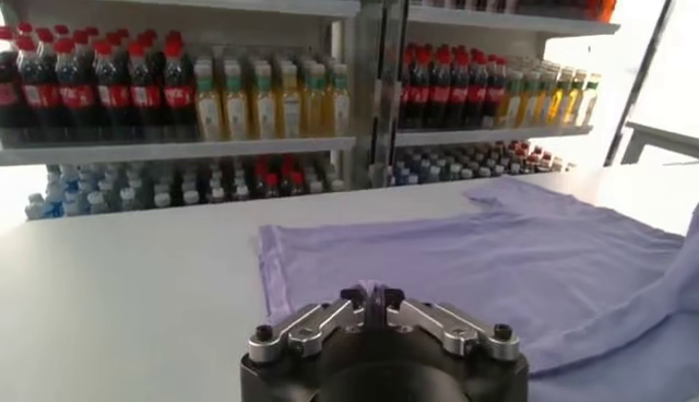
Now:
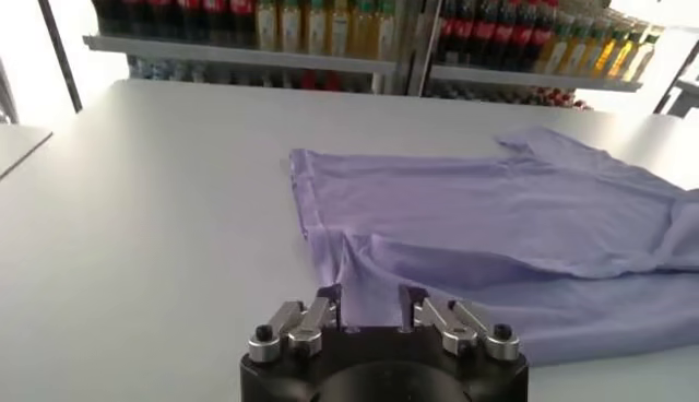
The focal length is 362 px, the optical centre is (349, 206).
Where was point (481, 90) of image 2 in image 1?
[443, 149]
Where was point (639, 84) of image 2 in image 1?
[590, 127]
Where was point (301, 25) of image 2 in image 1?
[249, 110]
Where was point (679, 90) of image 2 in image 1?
[631, 129]
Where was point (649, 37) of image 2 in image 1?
[589, 84]
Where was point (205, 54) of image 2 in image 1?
[141, 153]
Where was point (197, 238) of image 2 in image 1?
out of view
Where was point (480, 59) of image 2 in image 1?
[440, 122]
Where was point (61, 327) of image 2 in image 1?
out of view
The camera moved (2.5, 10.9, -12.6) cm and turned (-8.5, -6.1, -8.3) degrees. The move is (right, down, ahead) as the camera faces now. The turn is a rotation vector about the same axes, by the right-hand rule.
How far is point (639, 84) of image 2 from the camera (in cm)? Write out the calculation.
In image 1: (590, 127)
Lens distortion: small
Corrected for the turn = (590, 127) rotated by (8.5, 6.1, 8.3) degrees = (676, 103)
Shift in x = 676 − 639 = 37 px
Pixels from centre = 676 − 349 = 327 px
Depth = (focal length × move right − pixels from centre × move ahead) ÷ shift = (362 × 2.5 − 327 × (-12.6)) ÷ 37 = (905 − (-4120.2)) ÷ 37 = 5025.2 ÷ 37 = 135.8 cm
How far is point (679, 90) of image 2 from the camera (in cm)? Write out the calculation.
In image 1: (631, 129)
Lens distortion: small
Corrected for the turn = (631, 129) rotated by (8.5, 6.1, 8.3) degrees = (725, 111)
Shift in x = 725 − 679 = 46 px
Pixels from centre = 725 − 349 = 376 px
Depth = (focal length × move right − pixels from centre × move ahead) ÷ shift = (362 × 2.5 − 376 × (-12.6)) ÷ 46 = (905 − (-4737.6)) ÷ 46 = 5642.6 ÷ 46 = 122.7 cm
